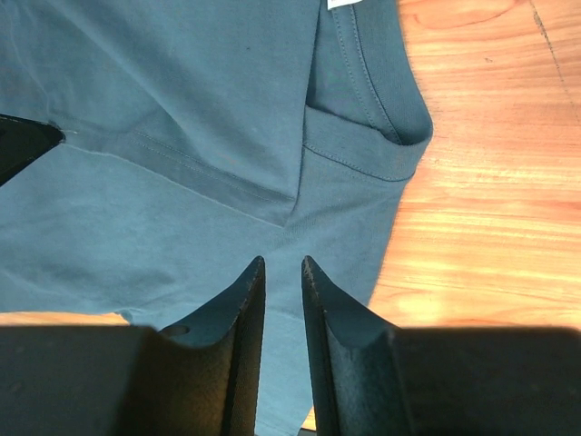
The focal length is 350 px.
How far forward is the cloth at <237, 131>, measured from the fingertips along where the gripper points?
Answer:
roughly 110 mm
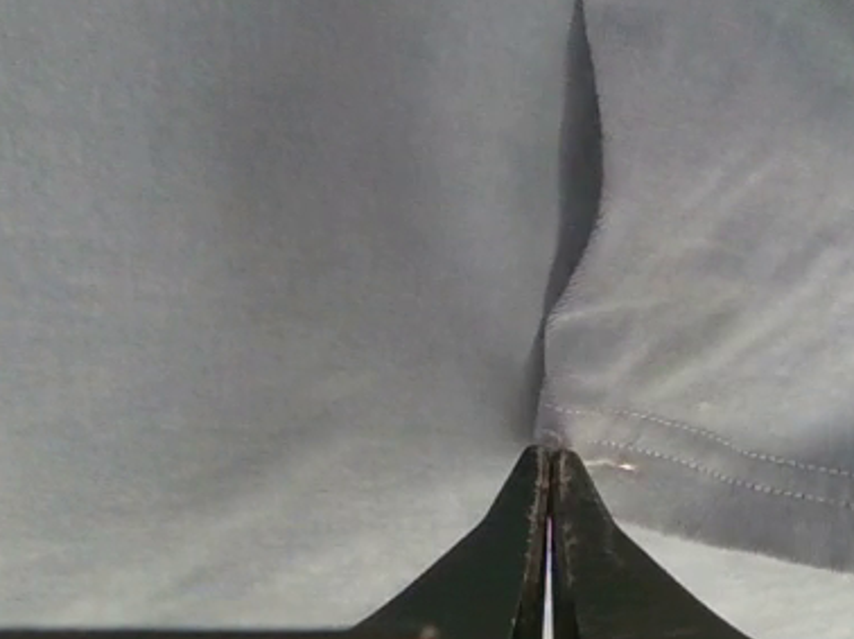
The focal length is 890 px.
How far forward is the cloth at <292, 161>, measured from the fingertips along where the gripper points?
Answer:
roughly 12 mm
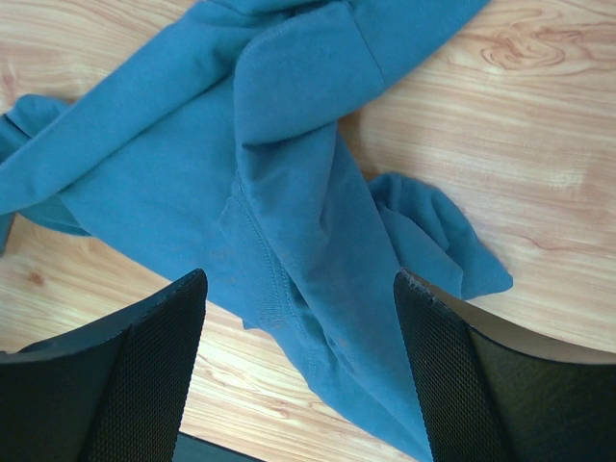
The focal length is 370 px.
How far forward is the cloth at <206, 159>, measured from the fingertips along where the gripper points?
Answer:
roughly 110 mm
